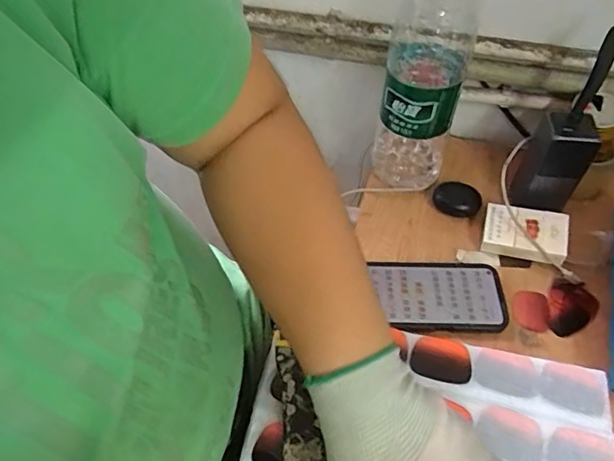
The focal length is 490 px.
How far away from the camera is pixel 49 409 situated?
26.1 cm

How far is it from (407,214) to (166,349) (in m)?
0.39

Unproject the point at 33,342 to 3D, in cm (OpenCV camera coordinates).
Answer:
(-13.9, 5.7, 25.1)

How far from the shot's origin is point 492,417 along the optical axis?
0.38 m

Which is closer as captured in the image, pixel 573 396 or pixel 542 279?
pixel 573 396

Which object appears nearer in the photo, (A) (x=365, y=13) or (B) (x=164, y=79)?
(B) (x=164, y=79)

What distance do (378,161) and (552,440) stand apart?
15.19 inches

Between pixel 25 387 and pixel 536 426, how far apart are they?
1.147 ft

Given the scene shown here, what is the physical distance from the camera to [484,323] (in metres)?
0.52

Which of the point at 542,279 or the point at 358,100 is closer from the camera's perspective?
the point at 542,279

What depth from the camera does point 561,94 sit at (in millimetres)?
613

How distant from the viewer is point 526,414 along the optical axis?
38.1cm

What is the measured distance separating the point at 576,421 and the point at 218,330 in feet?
0.92

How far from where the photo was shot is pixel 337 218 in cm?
32.4

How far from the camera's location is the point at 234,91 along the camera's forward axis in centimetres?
30.1

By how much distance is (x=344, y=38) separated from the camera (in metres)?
0.62

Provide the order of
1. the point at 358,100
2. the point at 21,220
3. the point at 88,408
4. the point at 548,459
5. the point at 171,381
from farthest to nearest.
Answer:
1. the point at 358,100
2. the point at 548,459
3. the point at 171,381
4. the point at 88,408
5. the point at 21,220

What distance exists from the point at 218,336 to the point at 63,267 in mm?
140

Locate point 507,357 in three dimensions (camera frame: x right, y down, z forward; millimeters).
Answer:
(166, 106, 409)

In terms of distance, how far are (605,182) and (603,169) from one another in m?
0.02

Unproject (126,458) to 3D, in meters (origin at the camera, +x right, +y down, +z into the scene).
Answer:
(-0.104, 0.131, 0.283)

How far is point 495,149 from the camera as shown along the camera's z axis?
70.3 centimetres

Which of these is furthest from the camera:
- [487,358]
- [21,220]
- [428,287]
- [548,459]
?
[428,287]
